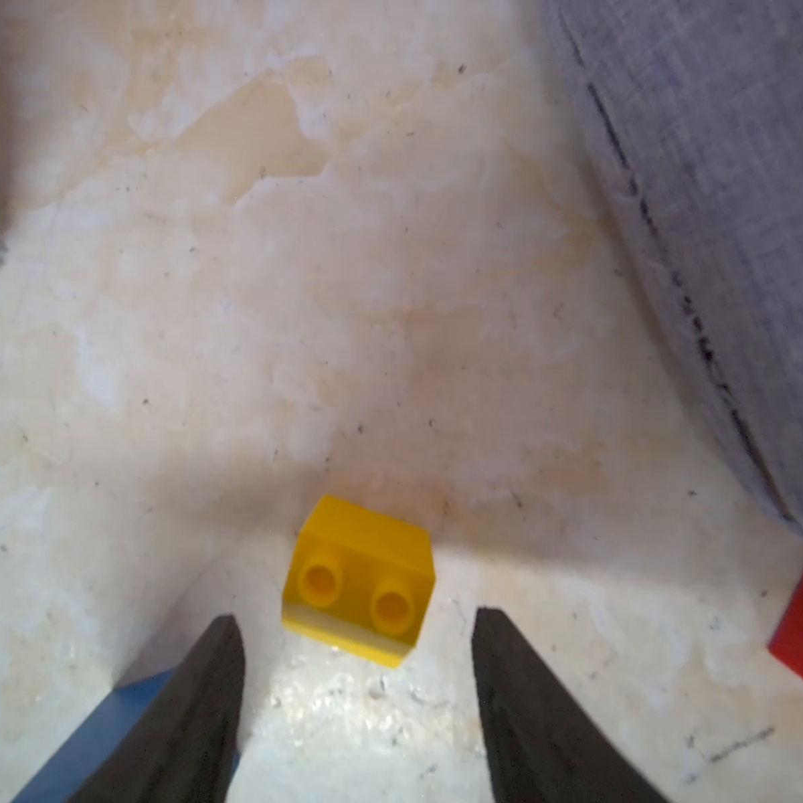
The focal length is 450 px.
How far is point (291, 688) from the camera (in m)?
0.133
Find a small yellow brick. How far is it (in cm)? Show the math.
Position in the image: (358, 583)
Edges: (292, 557), (428, 606)
Span in pixels = sqrt((428 - 292)**2 + (606 - 557)**2) = 145 px
Actual span ~ 3.2 cm
Distance from the camera = focal length * actual span / span in pixels = 450 * 3.2 / 145 = 9.9 cm
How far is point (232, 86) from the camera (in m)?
0.130
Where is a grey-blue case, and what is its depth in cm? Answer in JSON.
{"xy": [792, 242], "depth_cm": 8.4}
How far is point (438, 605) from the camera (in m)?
0.128
